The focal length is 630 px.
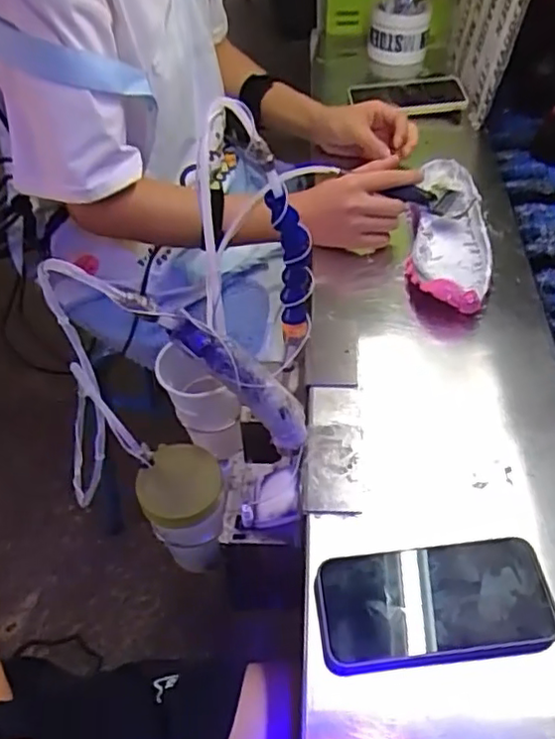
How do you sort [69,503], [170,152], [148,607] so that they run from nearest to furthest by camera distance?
[170,152]
[148,607]
[69,503]

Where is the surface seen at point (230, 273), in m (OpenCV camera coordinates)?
(-0.063, -0.130, 0.871)

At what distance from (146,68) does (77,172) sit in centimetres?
14.9

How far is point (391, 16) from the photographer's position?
1.064 m

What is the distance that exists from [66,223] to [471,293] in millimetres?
564

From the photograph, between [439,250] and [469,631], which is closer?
[469,631]

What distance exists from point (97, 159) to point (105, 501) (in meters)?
0.942

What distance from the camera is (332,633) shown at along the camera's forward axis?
0.413m

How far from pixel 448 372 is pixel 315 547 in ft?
0.738

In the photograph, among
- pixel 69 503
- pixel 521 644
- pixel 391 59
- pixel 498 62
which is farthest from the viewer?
pixel 69 503

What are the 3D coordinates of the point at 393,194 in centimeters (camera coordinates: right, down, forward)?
(12.9, -19.1, 70.0)

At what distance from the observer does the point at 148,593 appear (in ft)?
4.117

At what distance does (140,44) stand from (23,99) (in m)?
0.133

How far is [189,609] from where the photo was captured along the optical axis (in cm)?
126.3

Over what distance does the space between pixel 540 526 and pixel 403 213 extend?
1.258ft

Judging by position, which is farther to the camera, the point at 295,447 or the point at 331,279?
the point at 331,279

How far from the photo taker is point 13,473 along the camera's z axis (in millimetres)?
1489

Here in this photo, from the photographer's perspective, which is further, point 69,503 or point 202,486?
point 69,503

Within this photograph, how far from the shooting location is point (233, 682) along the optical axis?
20.31 inches

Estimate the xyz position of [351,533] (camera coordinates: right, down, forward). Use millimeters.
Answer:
(59, 129, 483)

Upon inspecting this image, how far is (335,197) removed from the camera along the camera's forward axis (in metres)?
0.688

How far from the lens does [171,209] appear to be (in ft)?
2.296

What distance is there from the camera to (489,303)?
0.663 metres
